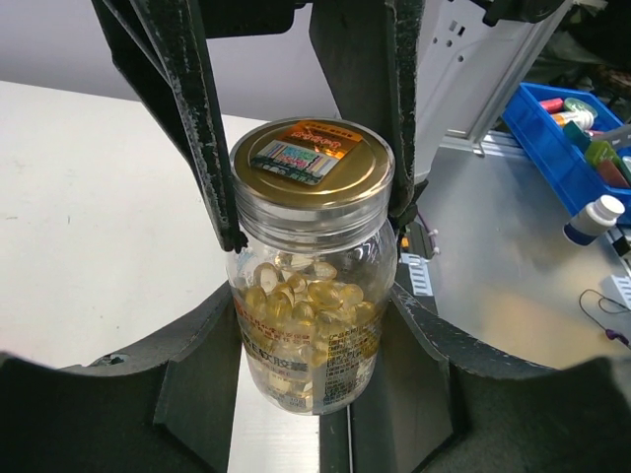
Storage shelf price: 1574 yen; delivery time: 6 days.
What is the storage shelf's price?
The storage shelf's price is 1574 yen.

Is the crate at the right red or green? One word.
Blue.

Say the depth of pixel (206,84). (Unit: centimetres) Reply in plain English.
I'd say 8.0 centimeters.

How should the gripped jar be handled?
Hold it steady and upright with a gentle grip so it doesn't slip or get crushed.

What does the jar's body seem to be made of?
It seems to be made of clear plastic, though it could be glass.

